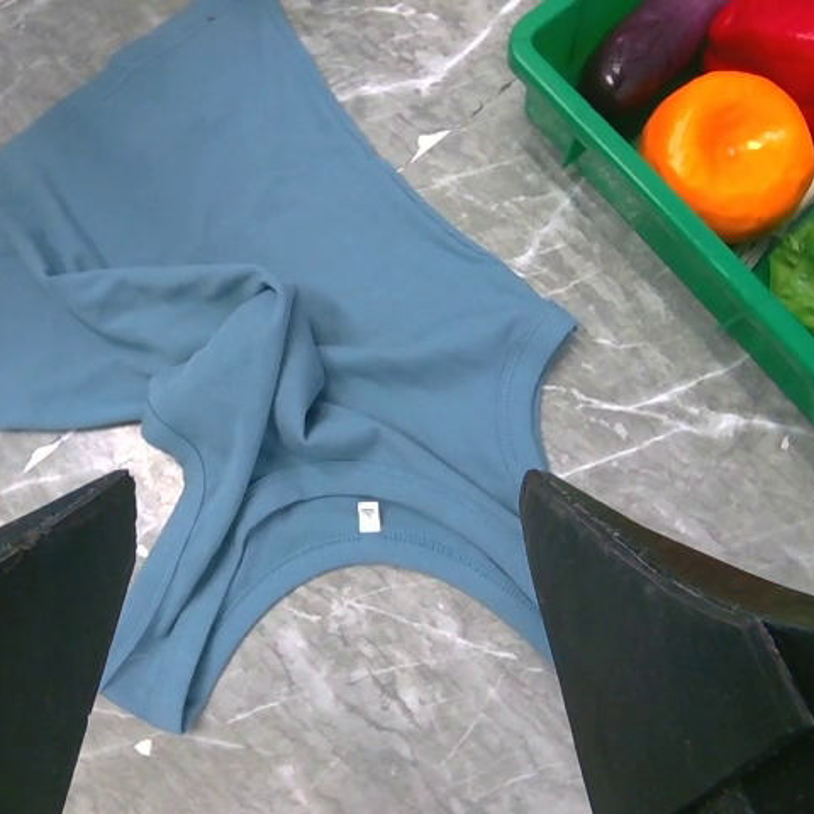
The physical width of the orange located at 728,139 comes out to 8.0 centimetres.
